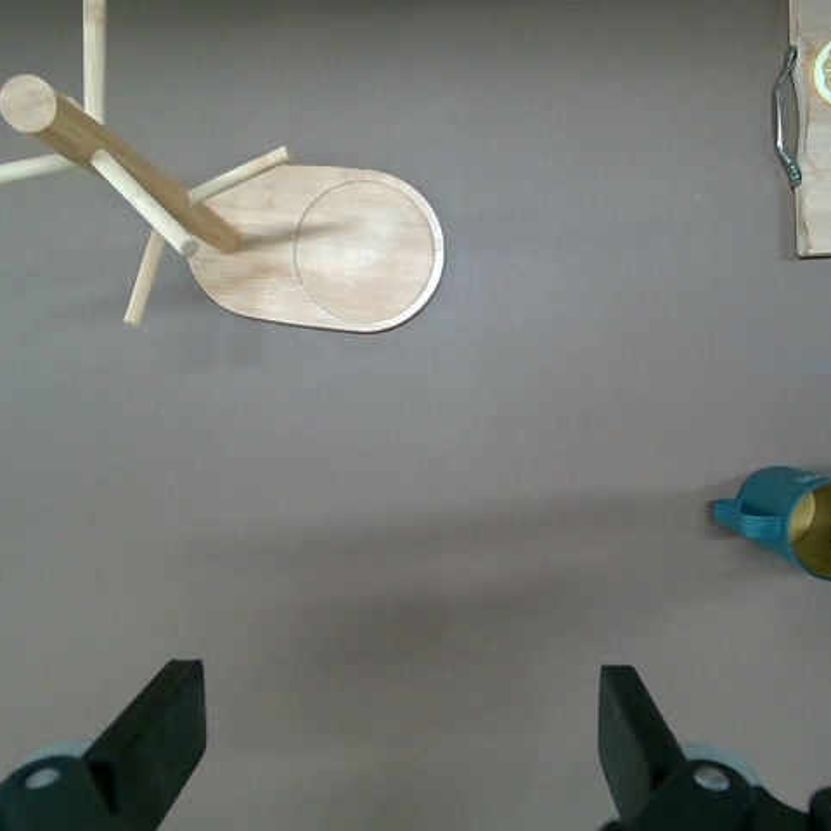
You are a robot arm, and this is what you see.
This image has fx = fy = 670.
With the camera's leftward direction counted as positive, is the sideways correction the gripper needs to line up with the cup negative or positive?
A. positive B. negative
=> B
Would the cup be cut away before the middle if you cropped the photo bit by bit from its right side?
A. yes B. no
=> A
